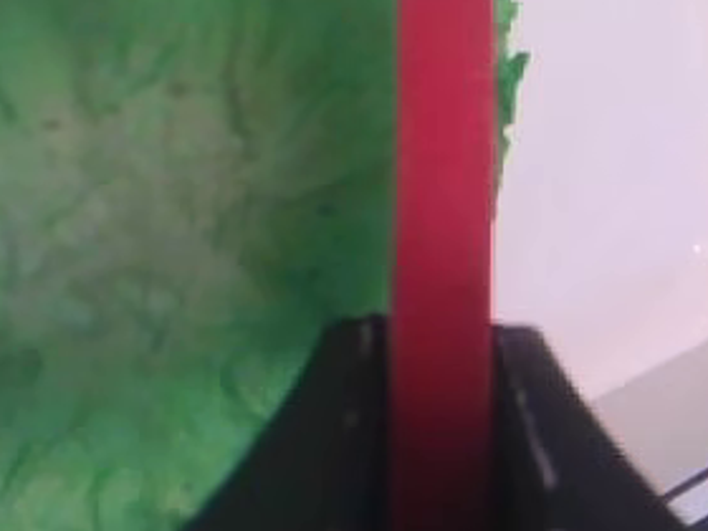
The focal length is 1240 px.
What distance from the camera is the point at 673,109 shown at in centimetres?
24.7

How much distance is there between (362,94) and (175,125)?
0.03 metres

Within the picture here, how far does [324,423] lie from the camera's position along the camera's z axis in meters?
0.10

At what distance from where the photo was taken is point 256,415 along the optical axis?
195mm

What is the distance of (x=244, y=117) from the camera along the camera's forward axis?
17.7 cm

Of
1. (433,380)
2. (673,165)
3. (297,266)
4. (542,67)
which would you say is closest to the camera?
(433,380)

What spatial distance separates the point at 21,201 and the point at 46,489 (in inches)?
1.64

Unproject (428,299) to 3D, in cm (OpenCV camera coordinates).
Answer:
(0.6, 0.3, 9.9)

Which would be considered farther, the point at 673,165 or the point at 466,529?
the point at 673,165

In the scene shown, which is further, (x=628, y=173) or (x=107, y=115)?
(x=628, y=173)

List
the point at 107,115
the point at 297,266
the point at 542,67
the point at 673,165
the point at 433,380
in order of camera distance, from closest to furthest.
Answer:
the point at 433,380 < the point at 107,115 < the point at 297,266 < the point at 542,67 < the point at 673,165

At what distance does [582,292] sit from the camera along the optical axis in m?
0.25

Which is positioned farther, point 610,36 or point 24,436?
point 610,36

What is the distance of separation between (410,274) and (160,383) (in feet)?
0.30

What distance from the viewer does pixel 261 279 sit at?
187 mm

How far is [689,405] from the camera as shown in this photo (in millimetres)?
263

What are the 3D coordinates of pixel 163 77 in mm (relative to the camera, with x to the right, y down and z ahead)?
(-26, -26, 170)

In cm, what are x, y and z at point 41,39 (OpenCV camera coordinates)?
(-4.0, -2.9, 16.0)

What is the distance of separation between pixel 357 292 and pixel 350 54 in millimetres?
38

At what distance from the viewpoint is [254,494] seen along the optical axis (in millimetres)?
89

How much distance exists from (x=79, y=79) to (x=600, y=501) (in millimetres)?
102

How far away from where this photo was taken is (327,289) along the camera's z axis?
0.19m

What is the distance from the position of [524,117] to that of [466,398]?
0.14m
